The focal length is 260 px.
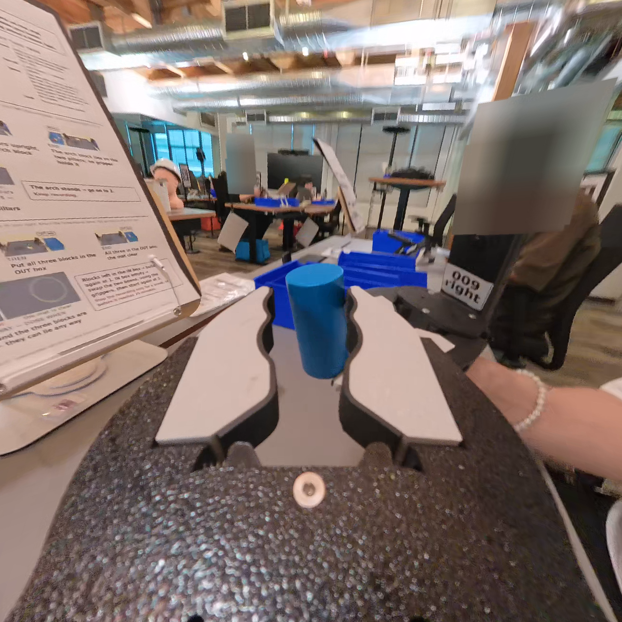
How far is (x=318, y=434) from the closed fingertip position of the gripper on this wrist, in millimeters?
251

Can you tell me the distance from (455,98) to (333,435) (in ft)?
21.020

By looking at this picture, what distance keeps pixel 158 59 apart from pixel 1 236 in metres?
5.454

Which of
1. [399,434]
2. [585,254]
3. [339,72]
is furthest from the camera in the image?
[339,72]

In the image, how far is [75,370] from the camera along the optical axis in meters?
0.393

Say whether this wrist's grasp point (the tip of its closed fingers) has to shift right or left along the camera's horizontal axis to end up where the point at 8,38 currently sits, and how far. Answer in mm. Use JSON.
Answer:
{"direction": "left", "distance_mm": 359}

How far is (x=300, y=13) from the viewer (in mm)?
2895

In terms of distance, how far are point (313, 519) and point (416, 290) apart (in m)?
0.222

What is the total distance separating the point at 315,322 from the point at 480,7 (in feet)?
13.379

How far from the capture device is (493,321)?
1.125 metres

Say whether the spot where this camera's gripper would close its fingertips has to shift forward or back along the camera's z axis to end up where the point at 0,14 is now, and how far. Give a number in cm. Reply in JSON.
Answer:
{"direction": "forward", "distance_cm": 16.6}

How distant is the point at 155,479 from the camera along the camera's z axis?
5.4cm

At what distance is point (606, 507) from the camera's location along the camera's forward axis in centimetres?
32.3

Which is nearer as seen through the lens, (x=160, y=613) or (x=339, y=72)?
(x=160, y=613)

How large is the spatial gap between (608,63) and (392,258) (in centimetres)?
495.3

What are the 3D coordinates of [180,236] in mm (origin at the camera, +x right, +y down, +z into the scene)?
(-1178, -678, 2358)

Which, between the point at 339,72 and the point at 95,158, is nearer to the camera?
the point at 95,158

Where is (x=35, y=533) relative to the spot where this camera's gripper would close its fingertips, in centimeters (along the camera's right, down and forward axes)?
(-23.5, 20.1, 8.0)

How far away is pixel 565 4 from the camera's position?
2.312m

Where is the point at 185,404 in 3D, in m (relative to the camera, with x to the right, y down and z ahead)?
(-0.033, 0.025, 0.069)

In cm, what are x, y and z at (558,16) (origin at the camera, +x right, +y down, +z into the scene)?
(221.2, -263.2, 233.4)

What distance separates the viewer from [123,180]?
15.05 inches

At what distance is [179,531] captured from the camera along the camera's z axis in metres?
0.044

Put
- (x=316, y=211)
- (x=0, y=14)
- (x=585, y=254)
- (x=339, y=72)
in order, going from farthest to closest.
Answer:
1. (x=339, y=72)
2. (x=316, y=211)
3. (x=585, y=254)
4. (x=0, y=14)

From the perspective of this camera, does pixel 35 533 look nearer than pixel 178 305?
Yes

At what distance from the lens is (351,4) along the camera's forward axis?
2763mm

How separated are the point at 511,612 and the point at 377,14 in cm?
421.1
